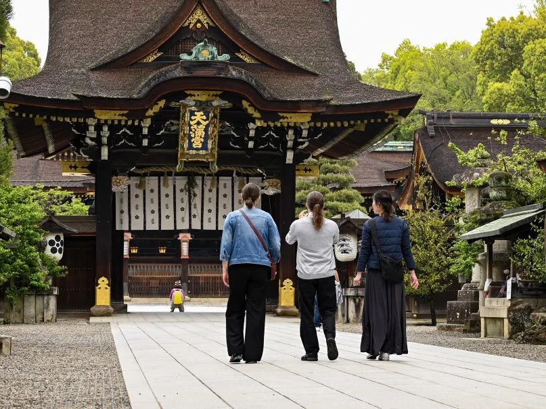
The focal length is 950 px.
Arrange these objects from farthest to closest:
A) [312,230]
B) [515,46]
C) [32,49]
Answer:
[32,49] > [515,46] > [312,230]

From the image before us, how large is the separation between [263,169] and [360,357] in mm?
12389

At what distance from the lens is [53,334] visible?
15.1 m

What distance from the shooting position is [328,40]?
23.7 metres

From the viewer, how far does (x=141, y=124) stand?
66.5 ft

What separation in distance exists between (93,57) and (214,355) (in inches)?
524

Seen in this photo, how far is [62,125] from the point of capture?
67.4ft

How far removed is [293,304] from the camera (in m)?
21.1

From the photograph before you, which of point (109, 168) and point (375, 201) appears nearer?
point (375, 201)

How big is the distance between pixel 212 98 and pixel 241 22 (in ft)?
7.90

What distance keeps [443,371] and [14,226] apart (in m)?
14.1

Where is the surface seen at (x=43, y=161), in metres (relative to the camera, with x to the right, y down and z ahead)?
(-10.34, -1.92, 42.58)

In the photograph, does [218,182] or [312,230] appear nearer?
[312,230]

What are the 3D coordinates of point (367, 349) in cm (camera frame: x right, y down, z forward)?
(93, 142, 935)

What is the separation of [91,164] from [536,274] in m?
11.0

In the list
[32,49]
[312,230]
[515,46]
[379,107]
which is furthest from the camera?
[32,49]

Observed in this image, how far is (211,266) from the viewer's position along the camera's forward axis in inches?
1560

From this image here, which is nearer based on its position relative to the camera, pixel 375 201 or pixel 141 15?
pixel 375 201

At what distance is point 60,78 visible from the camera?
67.1 feet

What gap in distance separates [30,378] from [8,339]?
2806 millimetres

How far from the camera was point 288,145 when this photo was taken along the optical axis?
21.3 metres

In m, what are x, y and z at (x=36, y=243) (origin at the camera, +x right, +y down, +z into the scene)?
(-5.38, 0.89, 21.44)

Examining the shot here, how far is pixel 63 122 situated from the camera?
20128 millimetres
